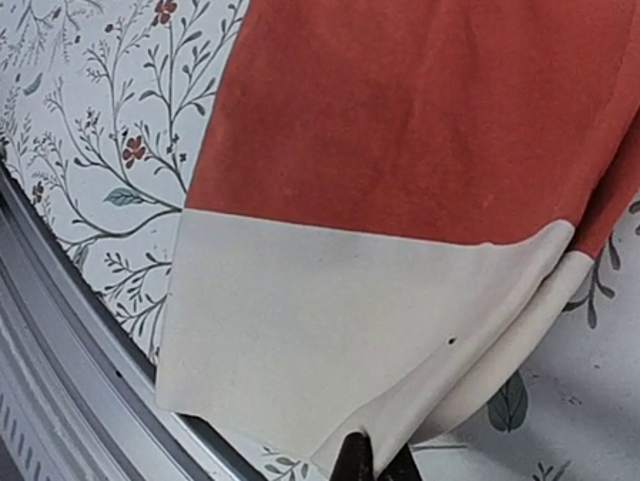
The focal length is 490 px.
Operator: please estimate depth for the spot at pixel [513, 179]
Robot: ~123 millimetres
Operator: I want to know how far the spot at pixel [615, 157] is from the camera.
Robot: ~110 millimetres
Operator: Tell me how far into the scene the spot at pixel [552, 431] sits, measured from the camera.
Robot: ~114 millimetres
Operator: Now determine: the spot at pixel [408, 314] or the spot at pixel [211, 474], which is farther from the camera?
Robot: The spot at pixel [211, 474]
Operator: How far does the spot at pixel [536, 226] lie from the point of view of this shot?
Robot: ~116 millimetres
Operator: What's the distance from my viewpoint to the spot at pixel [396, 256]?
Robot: ~138 millimetres
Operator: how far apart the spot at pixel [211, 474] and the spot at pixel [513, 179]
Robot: ~145 millimetres
